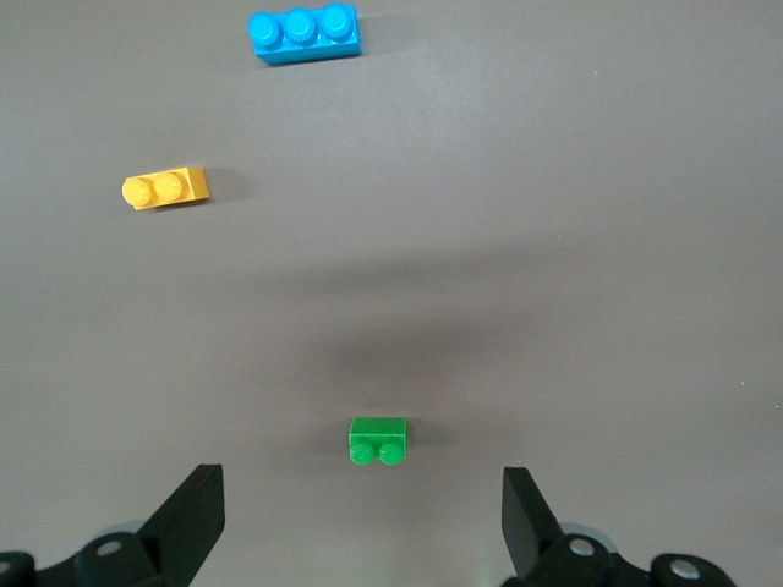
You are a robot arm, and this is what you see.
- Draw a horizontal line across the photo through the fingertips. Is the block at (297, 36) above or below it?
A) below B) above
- B) above
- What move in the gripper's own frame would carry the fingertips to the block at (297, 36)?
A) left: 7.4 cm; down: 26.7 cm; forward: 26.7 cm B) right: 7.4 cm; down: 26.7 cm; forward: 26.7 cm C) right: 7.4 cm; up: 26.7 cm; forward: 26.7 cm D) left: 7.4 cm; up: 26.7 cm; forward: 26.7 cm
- D) left: 7.4 cm; up: 26.7 cm; forward: 26.7 cm
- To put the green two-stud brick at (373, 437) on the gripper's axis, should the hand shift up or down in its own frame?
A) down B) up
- A) down
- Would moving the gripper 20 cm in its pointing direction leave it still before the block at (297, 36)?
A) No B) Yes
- B) Yes
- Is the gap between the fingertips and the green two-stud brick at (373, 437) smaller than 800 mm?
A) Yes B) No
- A) Yes
